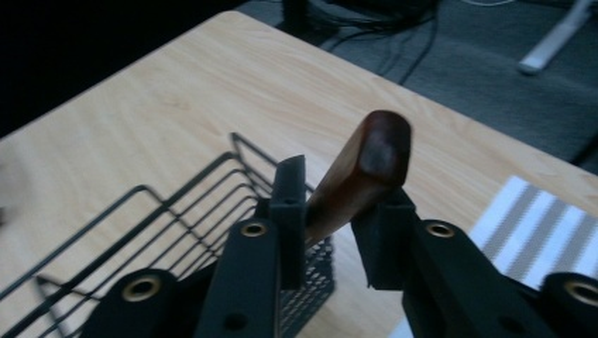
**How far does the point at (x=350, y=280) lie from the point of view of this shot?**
It's roughly 25.2 cm from the lens.

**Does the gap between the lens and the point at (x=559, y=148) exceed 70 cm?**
Yep

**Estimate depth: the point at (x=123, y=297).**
The point at (x=123, y=297) sits about 5.5 cm away.

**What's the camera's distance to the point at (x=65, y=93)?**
I'd estimate 105.2 cm.

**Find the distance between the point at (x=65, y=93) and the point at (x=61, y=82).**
Around 4.2 cm.

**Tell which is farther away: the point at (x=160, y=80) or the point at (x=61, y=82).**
That would be the point at (x=61, y=82).

